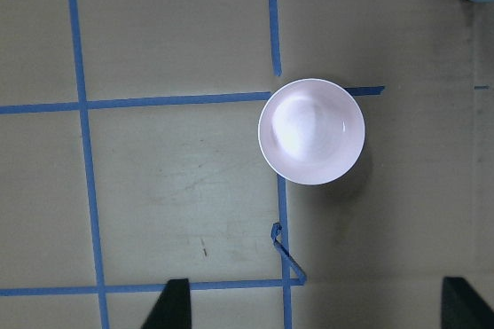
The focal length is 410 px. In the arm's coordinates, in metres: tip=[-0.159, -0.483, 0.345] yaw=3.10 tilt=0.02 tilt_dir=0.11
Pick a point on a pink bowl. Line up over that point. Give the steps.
Pink bowl: pixel (310, 132)
Where the gripper would land: (302, 151)
Offset right in the image ≈ 0.011 m
Offset up in the image ≈ 0.023 m
Image right, in the arm's axes = (cos(yaw), sin(yaw)) = (cos(3.10), sin(3.10)) = (-0.999, 0.042)
Image up, in the arm's axes = (-sin(yaw), cos(yaw)) = (-0.042, -0.999)
Move = offset right × image right + offset up × image up = 0.011 × (-0.999, 0.042) + 0.023 × (-0.042, -0.999) = (-0.012, -0.023) m
New position = tip + move = (-0.159, -0.483) + (-0.012, -0.023) = (-0.171, -0.506) m
Length of the move = √((-0.012)² + (-0.023)²) = 0.026 m
Lined up before moving (within 0.02 m)? 0.026 ≥ 0.02, so no
